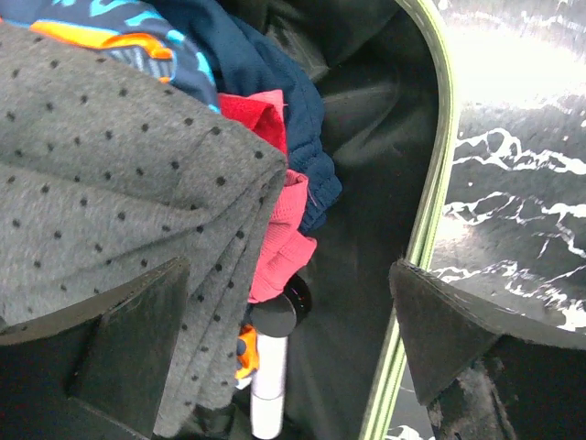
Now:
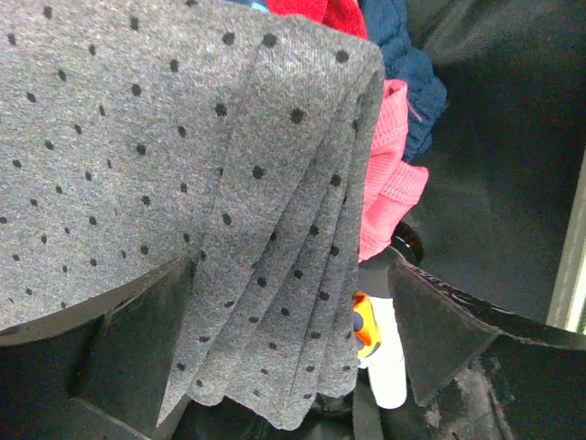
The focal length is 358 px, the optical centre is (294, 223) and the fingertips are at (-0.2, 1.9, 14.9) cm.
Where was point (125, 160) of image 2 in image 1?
[95, 181]
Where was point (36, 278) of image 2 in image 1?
out of view
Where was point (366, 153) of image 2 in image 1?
[265, 220]
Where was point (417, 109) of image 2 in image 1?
[315, 197]
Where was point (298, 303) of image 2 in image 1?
[196, 321]
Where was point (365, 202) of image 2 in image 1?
[266, 255]
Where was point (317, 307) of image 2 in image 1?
[210, 326]
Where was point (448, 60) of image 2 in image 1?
[349, 166]
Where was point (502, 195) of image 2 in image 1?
[369, 267]
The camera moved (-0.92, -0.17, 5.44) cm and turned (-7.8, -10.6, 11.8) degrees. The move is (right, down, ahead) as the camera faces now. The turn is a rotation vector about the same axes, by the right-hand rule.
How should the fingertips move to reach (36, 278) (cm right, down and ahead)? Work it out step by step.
Same point in image 1: out of view, so can't triangulate
Estimated depth: about 17.3 cm
Right of the camera = (x - centre x) * depth / focal length = (36 - 294) * 17.3 / 358 = -12.5 cm
Down from the camera = (y - centre y) * depth / focal length = (278 - 223) * 17.3 / 358 = 2.7 cm
From the fingertips = (right, down, depth) - fingertips = (-12.5, 2.7, 17.3) - (-0.2, 1.9, 14.9) = (-12.3, 0.8, 2.4) cm
If I closed now, would that point be between the fingertips? no
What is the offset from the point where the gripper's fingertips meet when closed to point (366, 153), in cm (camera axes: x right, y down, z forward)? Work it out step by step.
Same point in image 1: (265, 220)
Lens distortion: small
Without the rotation = (265, 220) rotated by (7.8, 10.6, -11.8) degrees = (326, 170)
Shift in x = 326 - 366 = -40 px
Pixels from centre = 326 - 294 = 32 px
Depth = (focal length * move right - pixels from centre * move ahead) / shift = (358 * (-0.92) - 32 * 5.44) / (-40) = (-329.36 - 174.08) / (-40) = -503.44 / (-40) = 12.6 cm
Right of the camera = (x - centre x) * depth / focal length = (366 - 294) * 12.6 / 358 = 2.5 cm
Down from the camera = (y - centre y) * depth / focal length = (153 - 223) * 12.6 / 358 = -2.5 cm
From the fingertips = (right, down, depth) - fingertips = (2.5, -2.5, 12.6) - (-0.2, 1.9, 14.9) = (2.7, -4.4, -2.3) cm
If I closed now, would that point be between the fingertips? no
